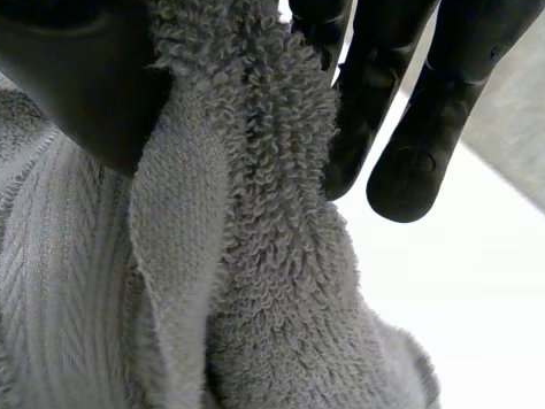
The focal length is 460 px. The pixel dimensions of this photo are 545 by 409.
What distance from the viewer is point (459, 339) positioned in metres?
0.355

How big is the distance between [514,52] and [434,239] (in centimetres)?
31.2

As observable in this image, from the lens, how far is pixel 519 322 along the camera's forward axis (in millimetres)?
401

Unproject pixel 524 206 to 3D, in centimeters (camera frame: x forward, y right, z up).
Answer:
(58.9, 32.3, -0.3)

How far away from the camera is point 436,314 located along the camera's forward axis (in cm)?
36.4

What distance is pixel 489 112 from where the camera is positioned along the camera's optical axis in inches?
24.42

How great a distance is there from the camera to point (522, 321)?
40.4cm

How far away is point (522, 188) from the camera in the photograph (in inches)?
24.05

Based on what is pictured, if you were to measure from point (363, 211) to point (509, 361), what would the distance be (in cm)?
16.9

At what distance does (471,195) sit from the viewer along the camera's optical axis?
1.764 feet

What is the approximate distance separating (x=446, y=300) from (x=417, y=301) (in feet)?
0.109

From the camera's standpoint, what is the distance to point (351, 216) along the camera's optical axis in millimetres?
404

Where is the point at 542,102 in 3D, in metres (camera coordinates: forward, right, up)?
(0.578, 0.336, 0.127)

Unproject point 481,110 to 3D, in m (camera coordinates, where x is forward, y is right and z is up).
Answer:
(0.625, 0.282, 0.126)

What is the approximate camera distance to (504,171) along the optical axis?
62.2 cm
